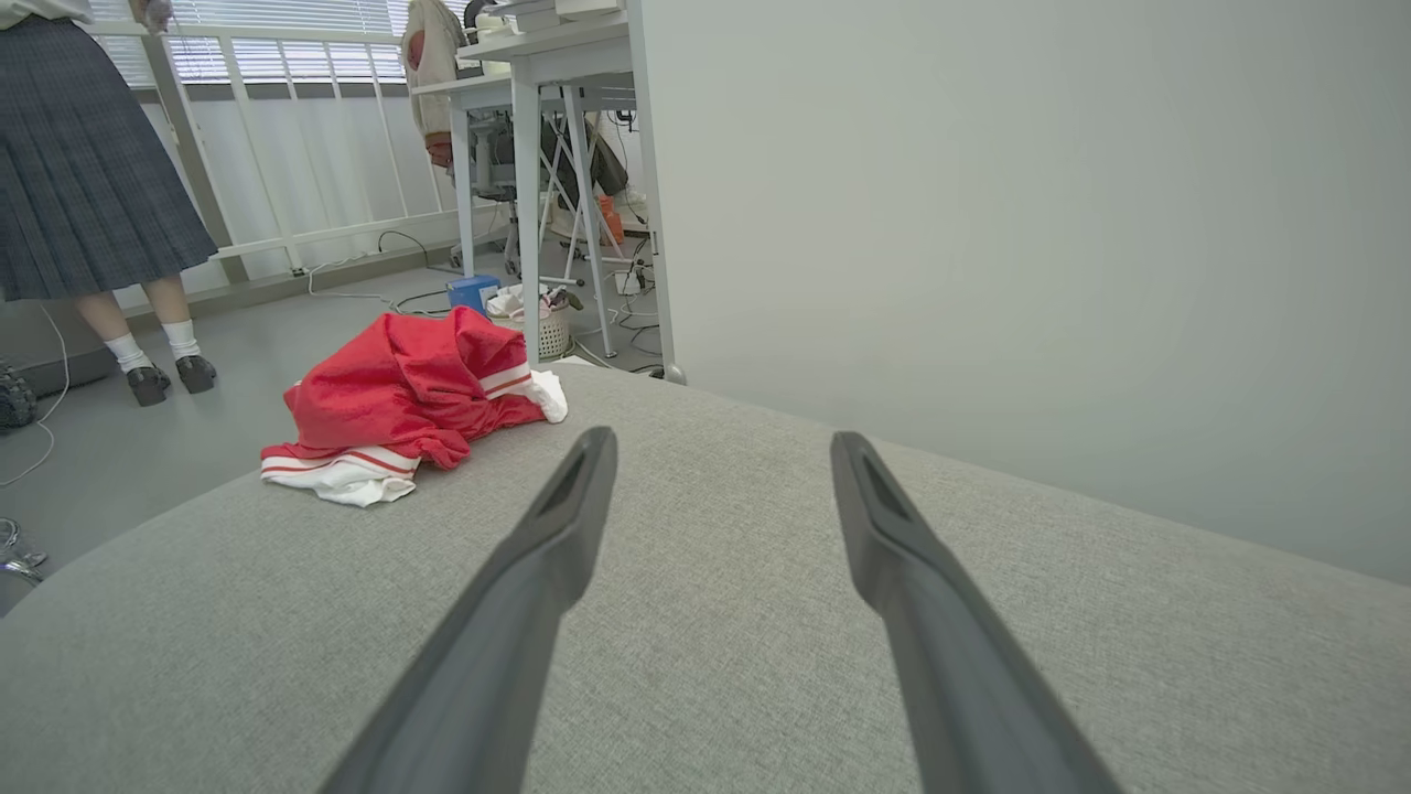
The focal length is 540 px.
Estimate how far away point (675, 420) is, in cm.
45.9
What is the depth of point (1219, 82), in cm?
36.5
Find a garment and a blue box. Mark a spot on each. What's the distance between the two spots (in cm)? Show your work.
Garment: at (428, 382), depth ~ 38.2 cm
Blue box: at (472, 290), depth ~ 172.6 cm
Difference across the image ~ 63.5 cm
Depth difference = 172.6 - 38.2 = 134.4 cm
Straight-line distance = sqrt(difference across the image**2 + depth difference**2) = sqrt(63.5**2 + 134.4**2) = 148.6 cm
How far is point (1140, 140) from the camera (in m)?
0.407
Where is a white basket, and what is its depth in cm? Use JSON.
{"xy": [556, 340], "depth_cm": 158.8}
